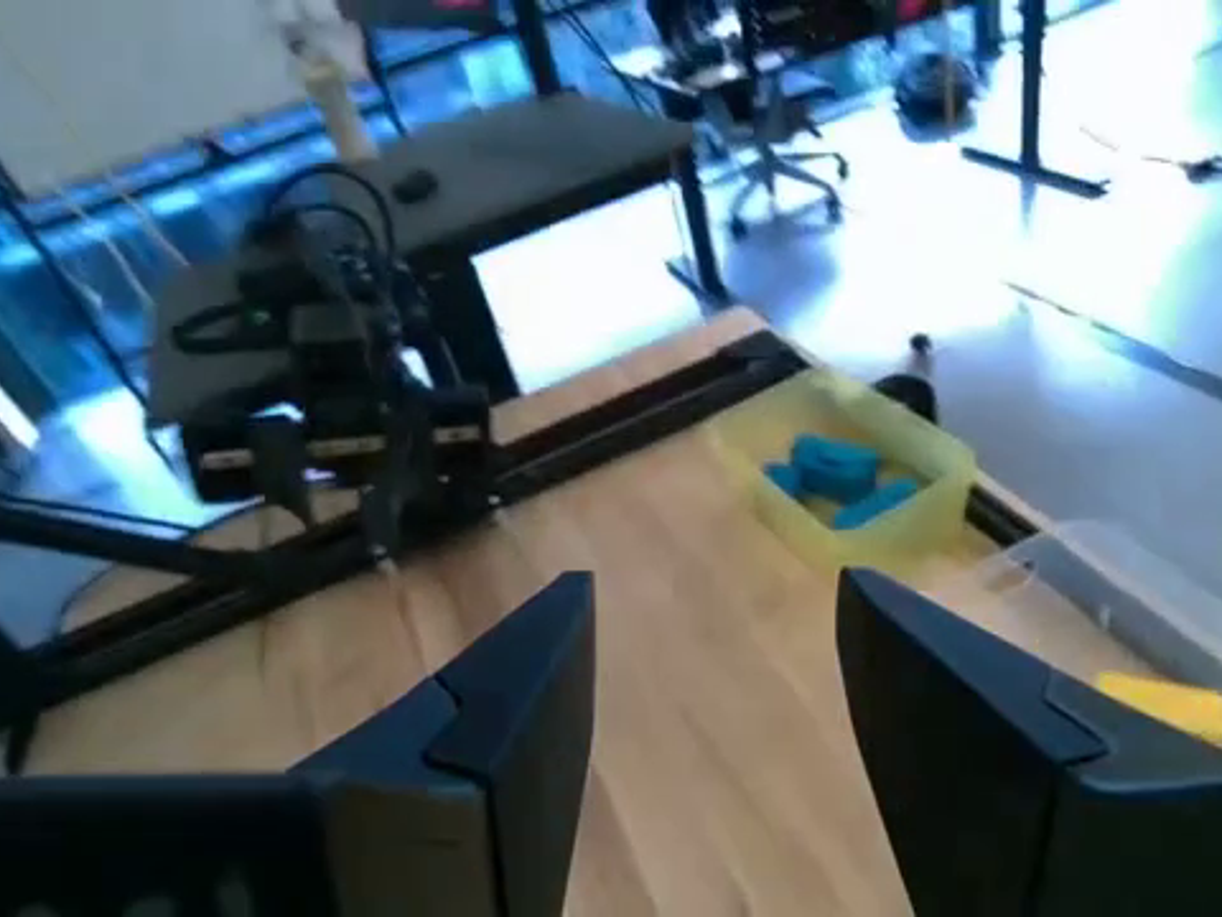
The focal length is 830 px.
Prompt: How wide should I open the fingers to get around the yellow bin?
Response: About 21.4 cm

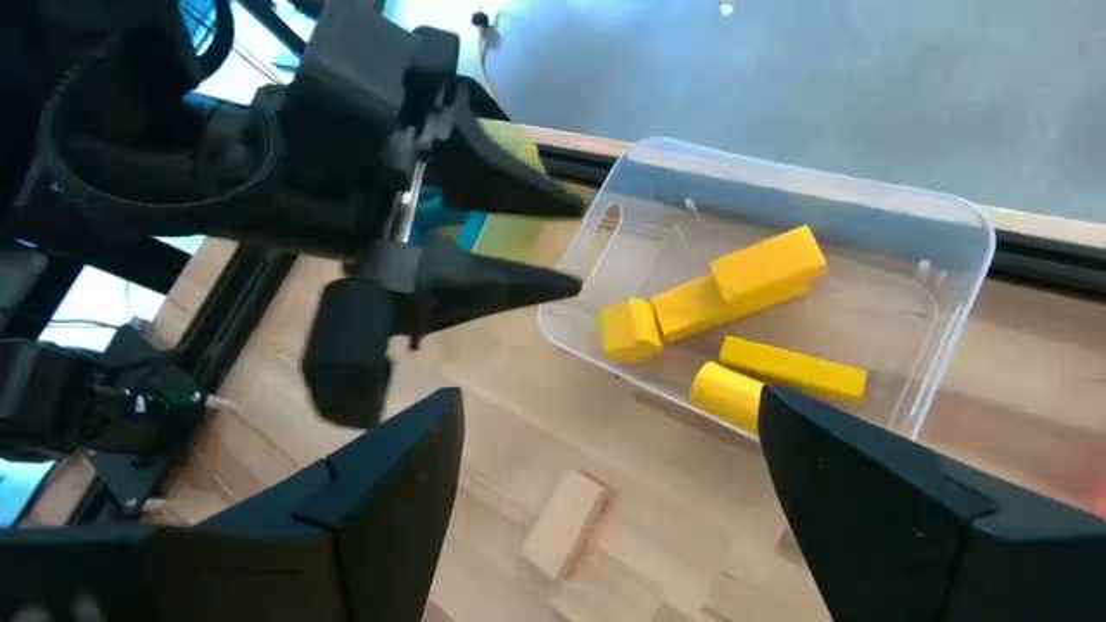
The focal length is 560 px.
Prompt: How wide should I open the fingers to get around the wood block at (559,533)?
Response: About 3.1 cm

